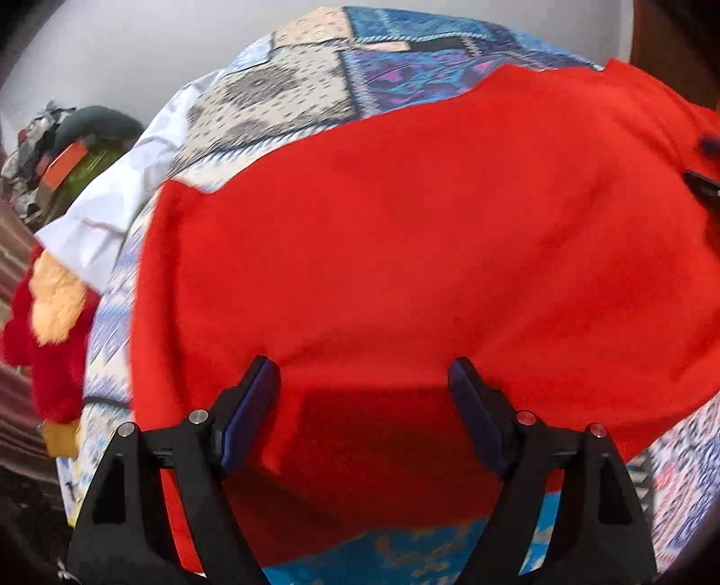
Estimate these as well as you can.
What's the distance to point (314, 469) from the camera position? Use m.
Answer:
0.091 metres or so.
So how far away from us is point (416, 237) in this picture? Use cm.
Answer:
11.7 centimetres or so.
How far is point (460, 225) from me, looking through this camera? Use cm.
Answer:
11.5 centimetres from the camera.
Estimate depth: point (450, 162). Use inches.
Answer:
The camera is 4.8 inches from point (450, 162).
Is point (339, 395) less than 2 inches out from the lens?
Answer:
Nope.
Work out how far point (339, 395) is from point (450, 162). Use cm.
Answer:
Approximately 12.0 centimetres.
